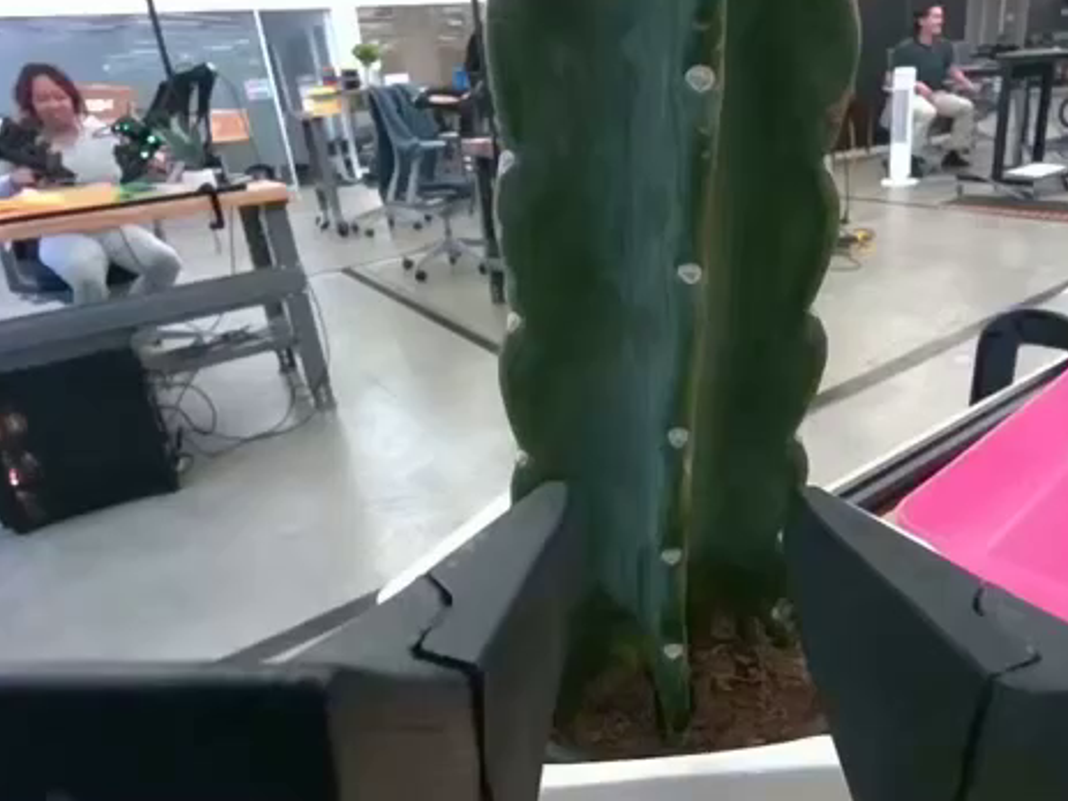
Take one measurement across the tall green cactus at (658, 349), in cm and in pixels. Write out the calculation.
True size ≈ 5.0 cm
Opposite edges: (504, 349), (824, 349)
Size in pixels = 824 − 504 = 320 px
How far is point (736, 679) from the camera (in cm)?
13.0
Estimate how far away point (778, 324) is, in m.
0.12
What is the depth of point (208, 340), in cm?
270.1
